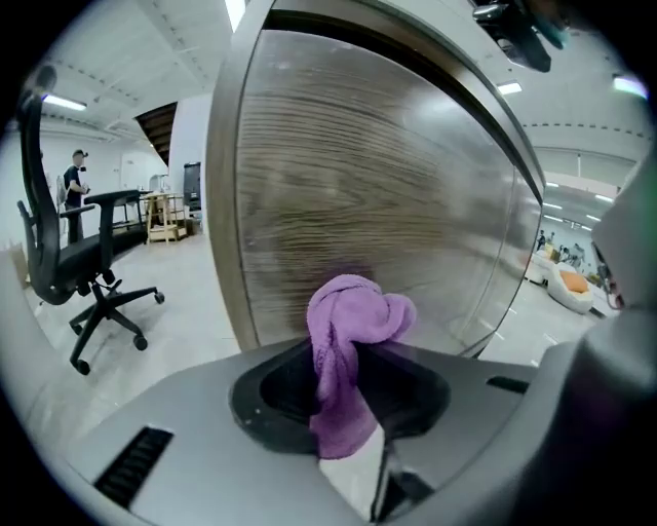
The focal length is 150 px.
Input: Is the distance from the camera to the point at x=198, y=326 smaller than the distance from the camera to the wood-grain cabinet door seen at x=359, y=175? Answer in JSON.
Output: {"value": false}
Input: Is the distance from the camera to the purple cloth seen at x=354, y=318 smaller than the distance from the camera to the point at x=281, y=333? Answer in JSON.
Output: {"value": true}
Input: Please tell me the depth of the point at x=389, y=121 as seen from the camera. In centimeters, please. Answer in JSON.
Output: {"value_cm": 8.3}
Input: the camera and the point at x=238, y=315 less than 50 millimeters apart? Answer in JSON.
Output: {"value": false}
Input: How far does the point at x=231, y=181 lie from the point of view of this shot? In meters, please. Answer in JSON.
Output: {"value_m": 0.074}
